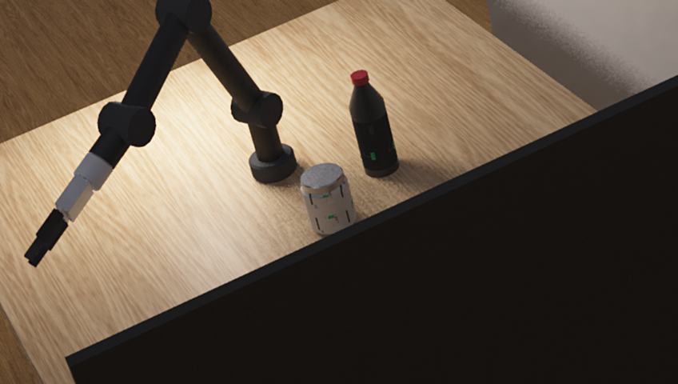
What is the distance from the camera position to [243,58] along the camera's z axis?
11.190 ft

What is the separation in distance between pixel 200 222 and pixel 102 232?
0.179 meters

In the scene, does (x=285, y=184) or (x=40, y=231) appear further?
(x=285, y=184)

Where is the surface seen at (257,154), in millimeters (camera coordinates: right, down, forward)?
(-142, -65, 3010)

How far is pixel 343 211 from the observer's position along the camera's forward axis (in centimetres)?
282.3

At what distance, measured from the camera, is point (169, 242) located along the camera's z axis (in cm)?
293.2

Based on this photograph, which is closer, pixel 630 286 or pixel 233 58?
pixel 630 286

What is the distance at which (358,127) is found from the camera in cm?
290.5

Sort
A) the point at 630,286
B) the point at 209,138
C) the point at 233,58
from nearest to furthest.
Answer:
the point at 630,286, the point at 233,58, the point at 209,138

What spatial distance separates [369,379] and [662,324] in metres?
0.410

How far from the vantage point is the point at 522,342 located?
2.084 meters

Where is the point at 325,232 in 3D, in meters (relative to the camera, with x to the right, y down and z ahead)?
(-0.022, 0.066, 2.839)

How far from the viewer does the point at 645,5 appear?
3030 mm

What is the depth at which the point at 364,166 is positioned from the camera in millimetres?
2963

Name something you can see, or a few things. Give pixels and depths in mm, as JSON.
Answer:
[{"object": "jar", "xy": [327, 198], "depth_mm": 2799}]

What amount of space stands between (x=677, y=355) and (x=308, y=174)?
32.39 inches

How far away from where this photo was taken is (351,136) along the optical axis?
121.44 inches

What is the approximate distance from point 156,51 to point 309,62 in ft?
2.186
